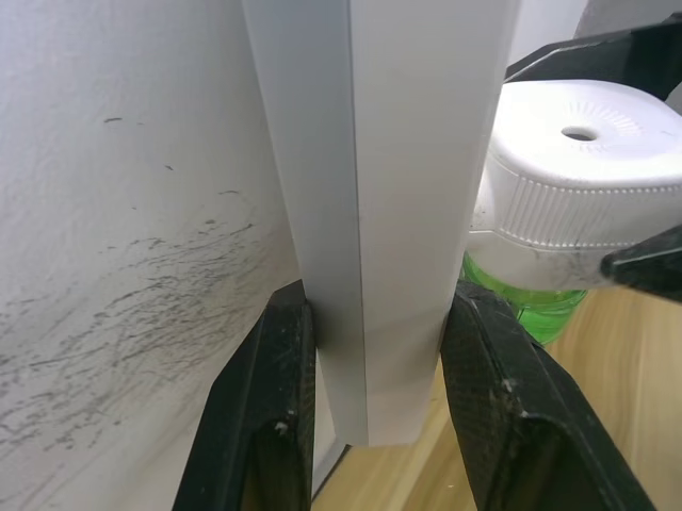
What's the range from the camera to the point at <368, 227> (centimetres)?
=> Looks like 6.5 centimetres.
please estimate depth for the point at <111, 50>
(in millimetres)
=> The depth is 109 millimetres.
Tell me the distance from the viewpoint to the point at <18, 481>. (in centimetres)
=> Roughly 14.4 centimetres.
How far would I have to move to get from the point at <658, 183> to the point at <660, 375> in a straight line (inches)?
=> Estimated: 16.6 inches.
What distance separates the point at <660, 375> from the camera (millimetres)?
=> Somewhere near 397 millimetres.
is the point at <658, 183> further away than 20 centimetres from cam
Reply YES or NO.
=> NO.
